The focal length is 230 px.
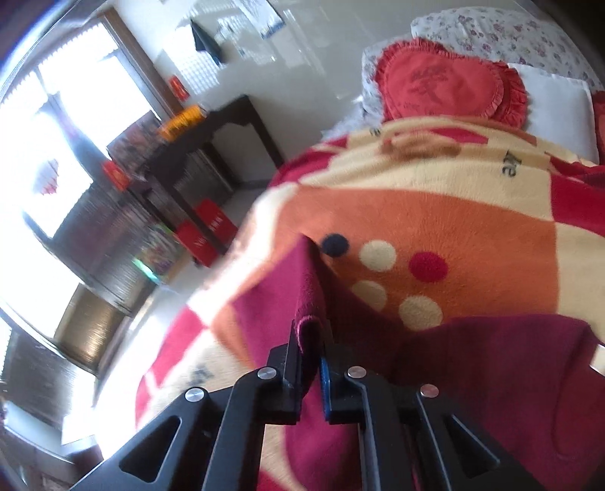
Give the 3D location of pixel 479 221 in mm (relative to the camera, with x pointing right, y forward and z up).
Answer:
(160, 167, 43)

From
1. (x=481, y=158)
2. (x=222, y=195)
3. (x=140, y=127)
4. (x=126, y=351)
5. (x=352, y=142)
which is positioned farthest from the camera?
(x=222, y=195)

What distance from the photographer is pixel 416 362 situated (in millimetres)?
150

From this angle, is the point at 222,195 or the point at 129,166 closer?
the point at 129,166

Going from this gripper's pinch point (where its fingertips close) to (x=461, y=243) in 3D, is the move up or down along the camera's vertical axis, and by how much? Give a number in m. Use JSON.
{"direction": "up", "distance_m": 0.057}

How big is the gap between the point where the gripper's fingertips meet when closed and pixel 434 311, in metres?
0.11

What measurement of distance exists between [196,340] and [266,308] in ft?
0.46

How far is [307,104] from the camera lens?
44.48 inches

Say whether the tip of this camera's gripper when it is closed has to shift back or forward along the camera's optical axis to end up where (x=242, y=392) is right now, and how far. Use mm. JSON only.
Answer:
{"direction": "back", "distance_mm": 63}

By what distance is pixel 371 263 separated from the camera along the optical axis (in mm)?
217

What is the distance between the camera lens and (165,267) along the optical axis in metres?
1.70

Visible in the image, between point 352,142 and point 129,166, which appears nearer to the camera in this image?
point 352,142

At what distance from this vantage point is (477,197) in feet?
0.58

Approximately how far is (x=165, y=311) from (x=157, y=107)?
1802mm

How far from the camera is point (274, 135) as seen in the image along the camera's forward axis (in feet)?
4.86

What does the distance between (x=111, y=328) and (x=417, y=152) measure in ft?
8.26

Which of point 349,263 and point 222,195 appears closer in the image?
point 349,263

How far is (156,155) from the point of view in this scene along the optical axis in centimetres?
93.2

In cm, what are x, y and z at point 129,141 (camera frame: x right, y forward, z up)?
(-128.8, 117.4, 93.1)

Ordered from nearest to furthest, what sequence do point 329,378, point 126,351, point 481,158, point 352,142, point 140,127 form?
point 329,378
point 481,158
point 352,142
point 140,127
point 126,351

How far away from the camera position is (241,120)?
4.241ft

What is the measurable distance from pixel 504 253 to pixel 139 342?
2.06 m

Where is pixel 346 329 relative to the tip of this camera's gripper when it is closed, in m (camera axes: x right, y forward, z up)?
(0.027, 0.021, -0.005)

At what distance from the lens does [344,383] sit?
7.3 cm

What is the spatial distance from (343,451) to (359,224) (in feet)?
0.69

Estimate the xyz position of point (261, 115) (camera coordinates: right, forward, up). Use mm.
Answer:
(-297, 1359, 1062)

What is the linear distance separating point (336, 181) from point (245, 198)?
1865 millimetres
